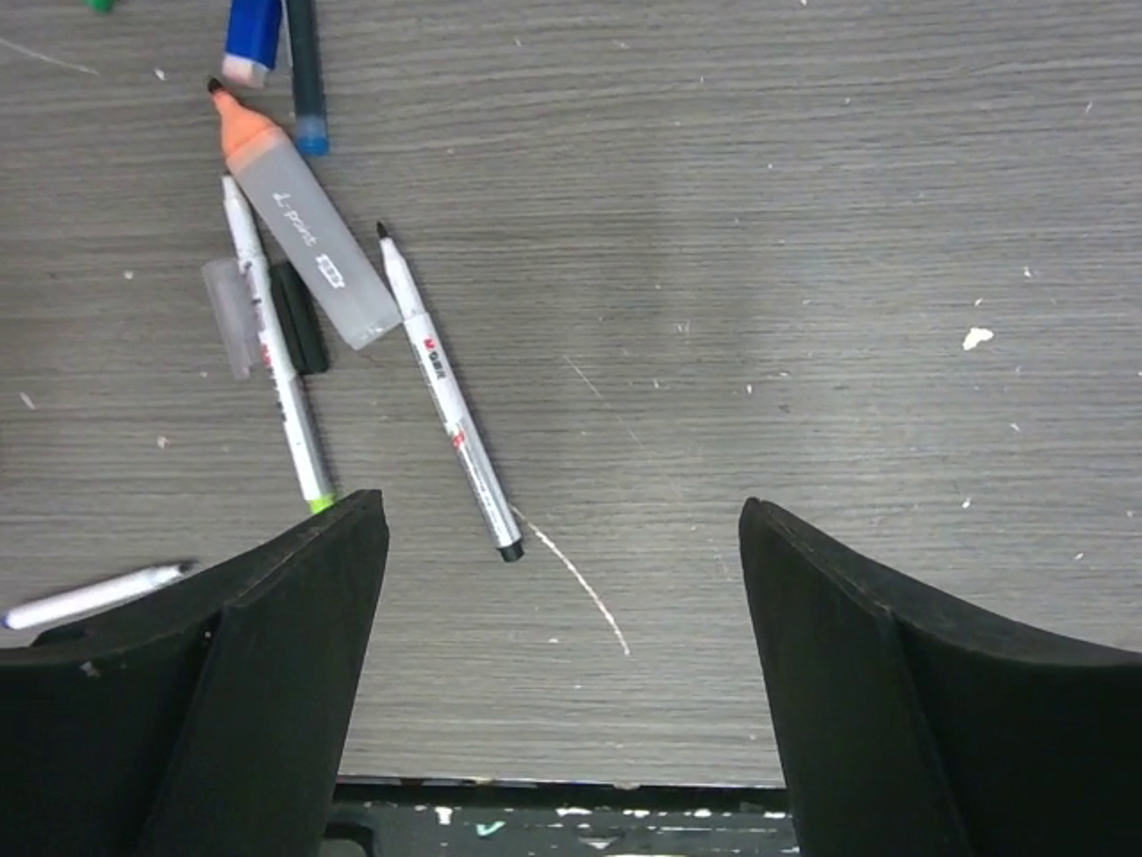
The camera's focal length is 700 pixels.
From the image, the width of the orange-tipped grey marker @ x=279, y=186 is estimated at 2.3 cm.
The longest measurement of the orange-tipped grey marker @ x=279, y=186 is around 10.4 cm.
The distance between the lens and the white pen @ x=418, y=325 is 25.5 cm.
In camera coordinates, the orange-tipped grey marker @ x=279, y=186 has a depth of 24.1 cm.
